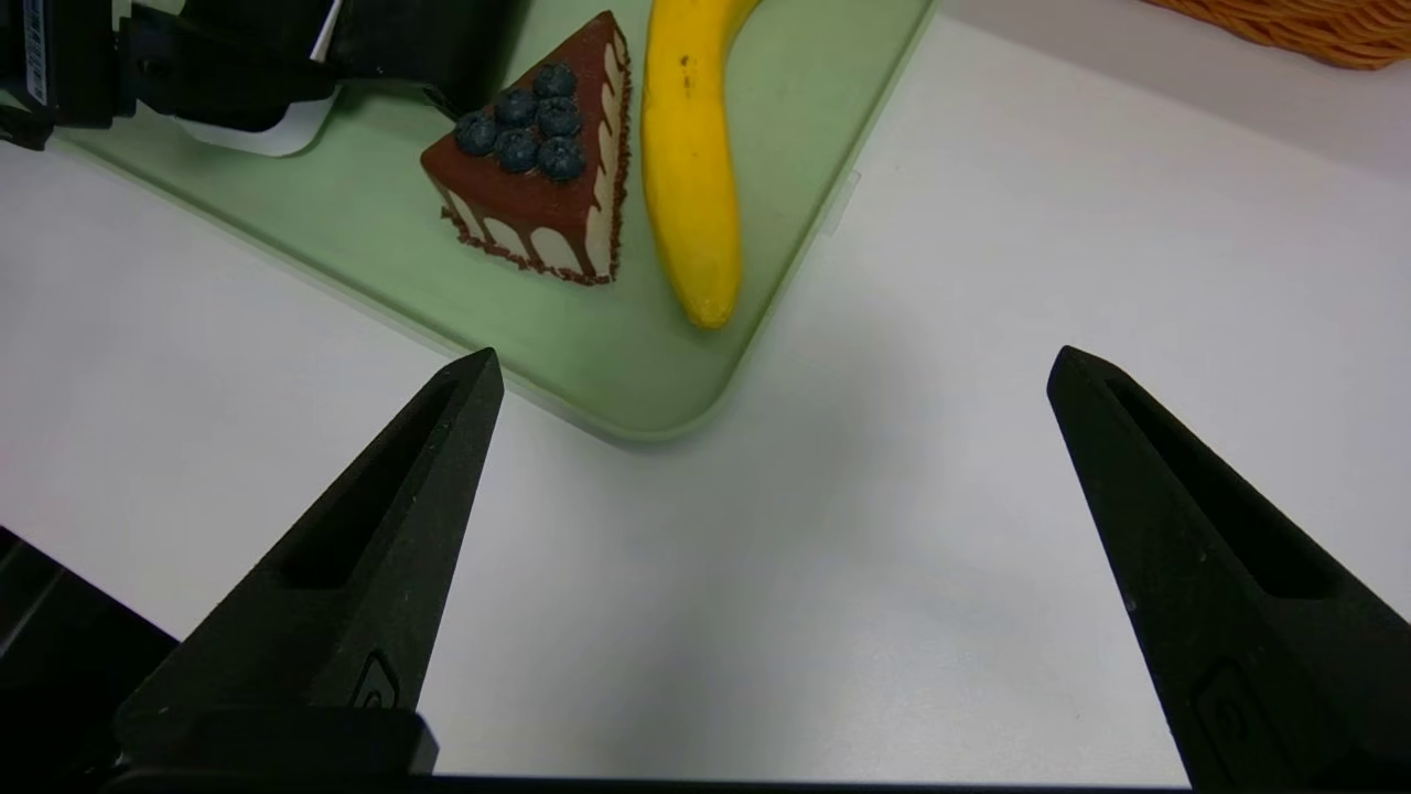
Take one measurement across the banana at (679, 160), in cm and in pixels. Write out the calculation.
Real size: about 3.2 cm
Edges: (643, 158), (731, 164)
Apparent size = sqrt((731 - 643)^2 + (164 - 158)^2) = 88 px
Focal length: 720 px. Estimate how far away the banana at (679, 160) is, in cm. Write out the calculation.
Depth = focal length * real size / apparent size = 720 * 3.2 / 88 = 26.2 cm
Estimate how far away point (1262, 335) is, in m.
0.27
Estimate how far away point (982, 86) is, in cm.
29.7
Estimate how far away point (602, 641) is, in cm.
25.4
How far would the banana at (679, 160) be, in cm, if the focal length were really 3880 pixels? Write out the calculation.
Depth = focal length * real size / apparent size = 3880 * 3.2 / 88 = 141.1 cm
